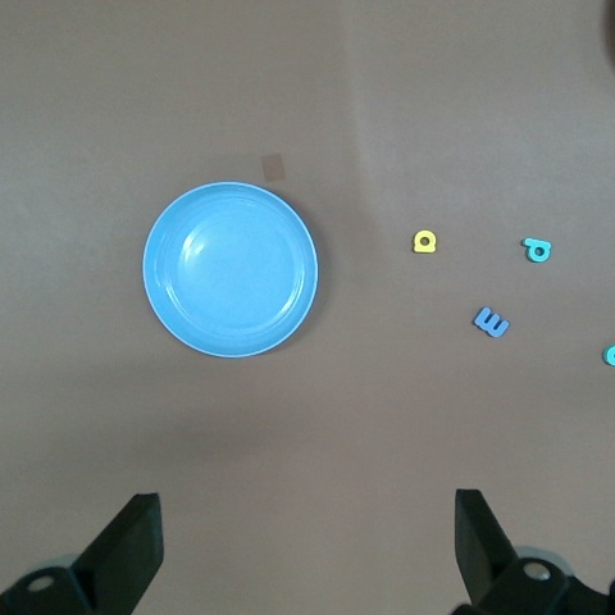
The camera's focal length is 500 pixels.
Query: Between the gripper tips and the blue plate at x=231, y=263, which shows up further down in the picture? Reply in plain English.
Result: In the picture, the gripper tips appear further down.
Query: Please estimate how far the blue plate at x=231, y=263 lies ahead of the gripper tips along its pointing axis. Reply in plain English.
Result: Roughly 0.424 m ahead of the tips.
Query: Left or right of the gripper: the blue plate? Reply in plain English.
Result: I'm going with left.
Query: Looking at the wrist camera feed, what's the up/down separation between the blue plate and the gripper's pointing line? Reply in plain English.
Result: About 0.083 m up.
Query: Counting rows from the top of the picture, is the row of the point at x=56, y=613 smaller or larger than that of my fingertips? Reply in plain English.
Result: The row number is larger for the point at x=56, y=613.
